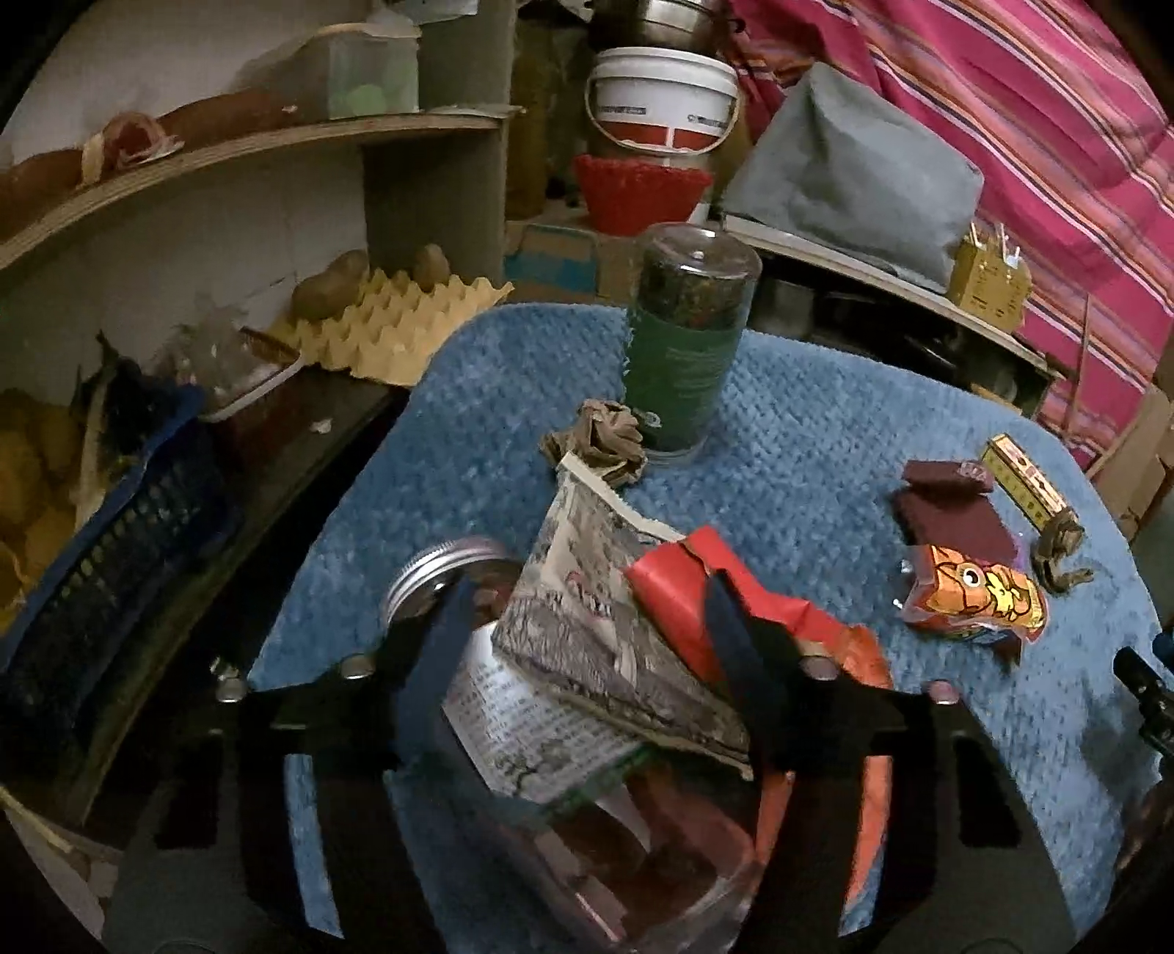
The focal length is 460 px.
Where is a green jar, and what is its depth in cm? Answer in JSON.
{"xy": [698, 276], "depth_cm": 17.1}
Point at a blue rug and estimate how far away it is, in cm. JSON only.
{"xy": [797, 472], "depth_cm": 26.2}
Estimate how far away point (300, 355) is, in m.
0.360
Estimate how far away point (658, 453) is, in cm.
25.4
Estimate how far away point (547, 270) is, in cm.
64.6
